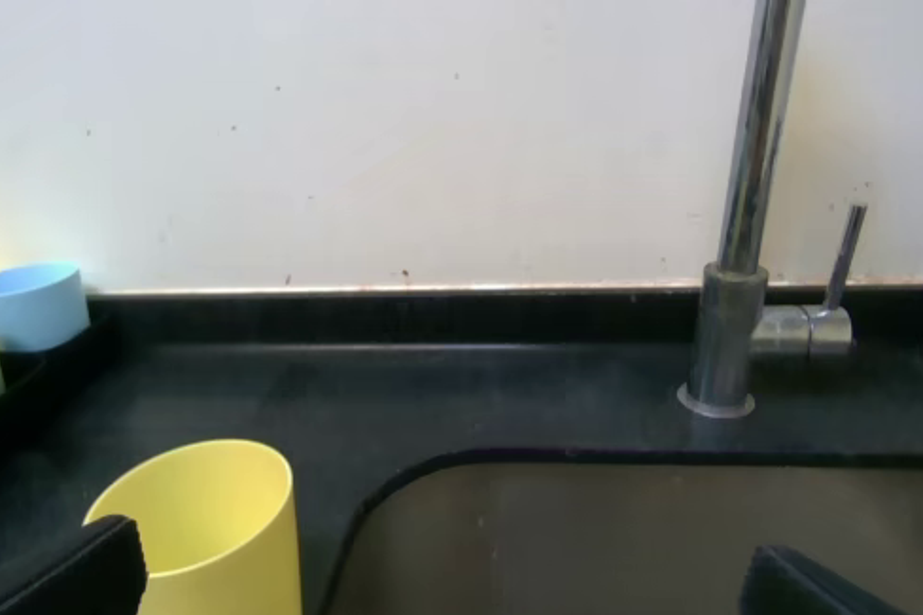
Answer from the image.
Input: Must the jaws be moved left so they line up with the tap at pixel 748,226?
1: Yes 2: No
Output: 2
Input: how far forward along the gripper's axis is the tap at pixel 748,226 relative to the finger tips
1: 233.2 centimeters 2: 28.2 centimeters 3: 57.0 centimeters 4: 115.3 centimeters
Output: 2
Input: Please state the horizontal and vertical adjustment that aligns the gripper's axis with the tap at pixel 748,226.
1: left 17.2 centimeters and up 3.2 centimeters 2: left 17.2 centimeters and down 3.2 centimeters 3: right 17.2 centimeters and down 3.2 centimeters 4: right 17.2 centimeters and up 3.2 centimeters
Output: 3
